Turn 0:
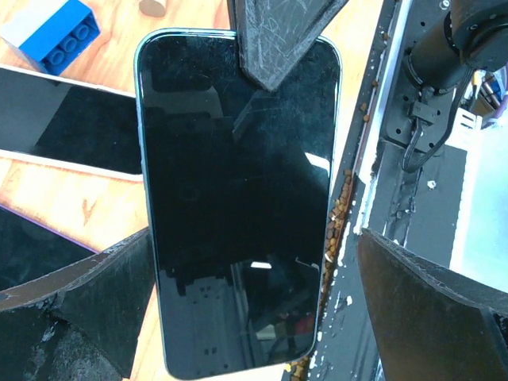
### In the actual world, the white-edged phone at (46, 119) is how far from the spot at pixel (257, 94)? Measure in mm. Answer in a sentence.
The distance is about 246 mm.

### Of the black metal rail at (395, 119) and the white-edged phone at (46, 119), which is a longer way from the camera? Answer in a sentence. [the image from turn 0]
The more distant is the black metal rail.

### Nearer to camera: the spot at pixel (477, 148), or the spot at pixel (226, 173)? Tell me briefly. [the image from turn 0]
Closer: the spot at pixel (226, 173)

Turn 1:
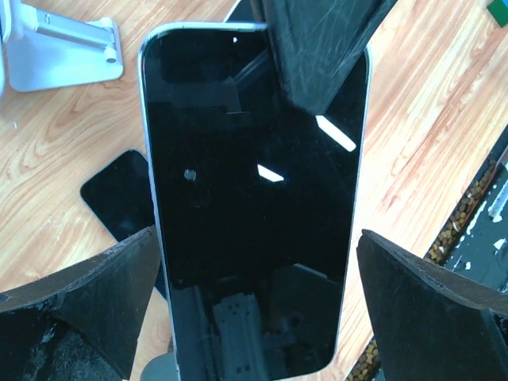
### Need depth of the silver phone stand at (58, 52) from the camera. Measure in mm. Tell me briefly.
Depth: 350 mm.

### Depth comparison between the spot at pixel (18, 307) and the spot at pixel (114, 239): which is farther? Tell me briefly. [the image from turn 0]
the spot at pixel (114, 239)

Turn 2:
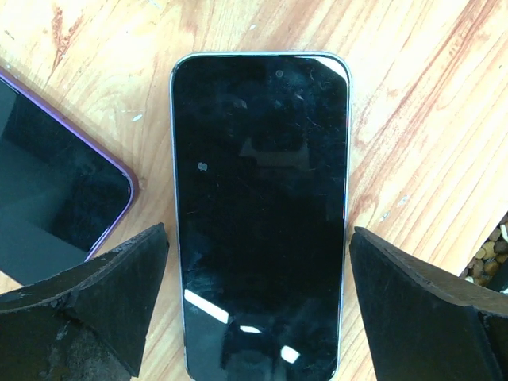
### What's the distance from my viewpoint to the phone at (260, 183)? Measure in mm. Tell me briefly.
About 141 mm.

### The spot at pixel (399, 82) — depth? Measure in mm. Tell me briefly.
Looks like 142 mm.

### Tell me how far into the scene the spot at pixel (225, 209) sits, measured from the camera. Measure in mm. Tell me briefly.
144 mm from the camera.

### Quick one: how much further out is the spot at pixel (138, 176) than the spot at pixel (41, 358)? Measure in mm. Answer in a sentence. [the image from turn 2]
The spot at pixel (138, 176) sits 86 mm further back.

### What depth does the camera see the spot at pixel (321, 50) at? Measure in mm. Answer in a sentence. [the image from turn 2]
Its depth is about 140 mm.

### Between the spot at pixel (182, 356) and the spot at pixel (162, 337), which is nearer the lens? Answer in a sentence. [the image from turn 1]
It's the spot at pixel (182, 356).

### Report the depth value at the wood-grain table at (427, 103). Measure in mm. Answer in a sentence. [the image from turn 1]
It's roughly 376 mm from the lens.

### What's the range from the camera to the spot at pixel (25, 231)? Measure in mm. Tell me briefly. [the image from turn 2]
Roughly 147 mm.

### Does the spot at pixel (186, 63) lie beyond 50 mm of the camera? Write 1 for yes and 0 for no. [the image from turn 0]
1

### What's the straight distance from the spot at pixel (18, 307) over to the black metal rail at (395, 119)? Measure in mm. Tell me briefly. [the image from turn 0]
Around 365 mm, point to point.

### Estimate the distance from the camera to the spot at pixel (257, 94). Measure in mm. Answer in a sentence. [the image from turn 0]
I'd estimate 114 mm.

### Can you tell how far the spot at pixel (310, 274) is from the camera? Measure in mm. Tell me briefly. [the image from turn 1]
Roughly 129 mm.

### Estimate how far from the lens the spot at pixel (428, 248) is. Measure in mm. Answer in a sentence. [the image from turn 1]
It's roughly 348 mm from the lens.

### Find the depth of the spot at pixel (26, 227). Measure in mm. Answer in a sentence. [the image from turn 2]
The depth is 147 mm.

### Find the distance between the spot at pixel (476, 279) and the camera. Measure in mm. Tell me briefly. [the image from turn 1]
Approximately 346 mm.

